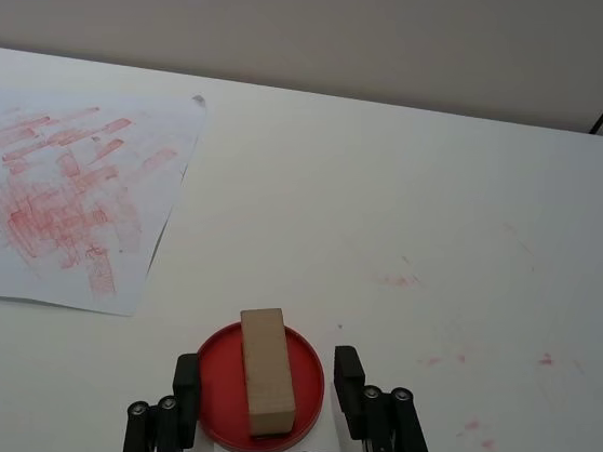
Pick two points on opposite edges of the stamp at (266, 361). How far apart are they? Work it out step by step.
Actual size ≈ 5.0 cm
Opposite edges: (261, 309), (274, 435)
Apparent size = √((274 − 261)² + (435 − 309)²) = 127 px
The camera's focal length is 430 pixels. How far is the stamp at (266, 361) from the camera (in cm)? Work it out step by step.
Depth = focal length × actual size / apparent size = 430 × 5.0 / 127 = 16.9 cm
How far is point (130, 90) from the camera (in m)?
0.37
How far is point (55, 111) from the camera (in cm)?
34.8
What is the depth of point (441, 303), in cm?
24.1
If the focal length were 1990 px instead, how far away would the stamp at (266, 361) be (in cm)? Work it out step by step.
Depth = focal length × actual size / apparent size = 1990 × 5.0 / 127 = 78.3 cm
